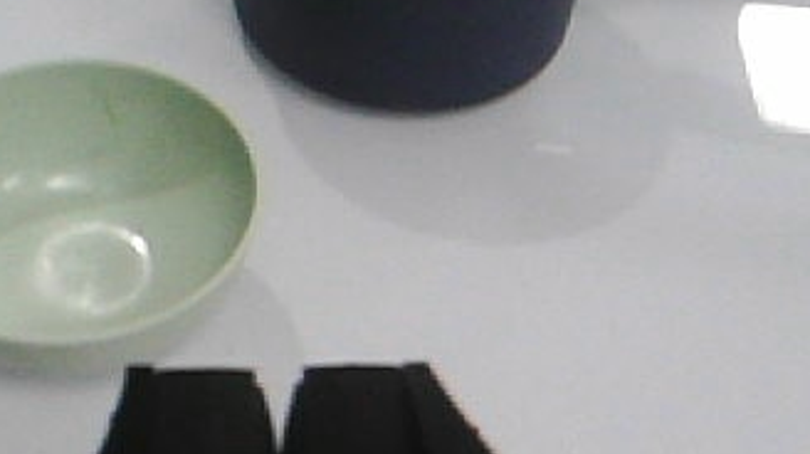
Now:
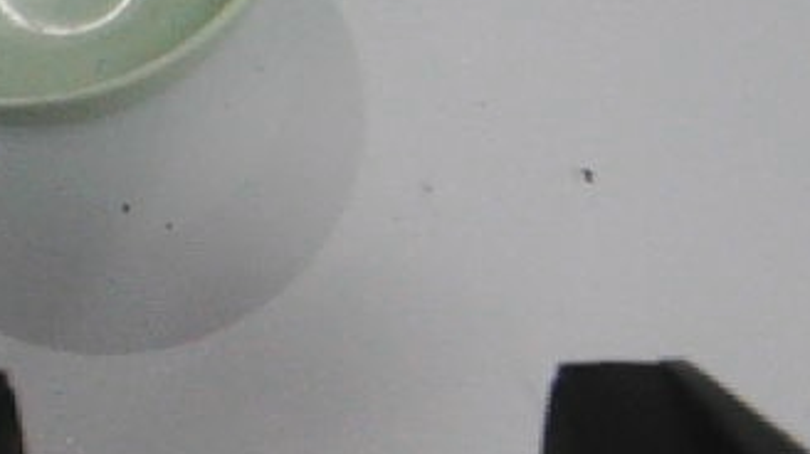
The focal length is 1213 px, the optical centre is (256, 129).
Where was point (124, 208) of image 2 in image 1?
hidden
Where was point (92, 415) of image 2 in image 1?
out of view
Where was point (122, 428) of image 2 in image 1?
out of view
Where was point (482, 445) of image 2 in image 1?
out of view
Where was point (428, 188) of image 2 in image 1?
hidden
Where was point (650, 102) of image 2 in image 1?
[522, 386]
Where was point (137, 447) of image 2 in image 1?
out of view
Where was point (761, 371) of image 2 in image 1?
out of view
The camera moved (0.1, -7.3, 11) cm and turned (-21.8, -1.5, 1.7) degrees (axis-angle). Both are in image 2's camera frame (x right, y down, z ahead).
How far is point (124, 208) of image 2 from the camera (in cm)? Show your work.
Same point in image 1: hidden, so can't triangulate
Estimated depth ≈ 32.8 cm
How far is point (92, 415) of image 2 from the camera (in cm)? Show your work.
Same point in image 1: out of view, so can't triangulate
Estimated depth ≈ 30.6 cm
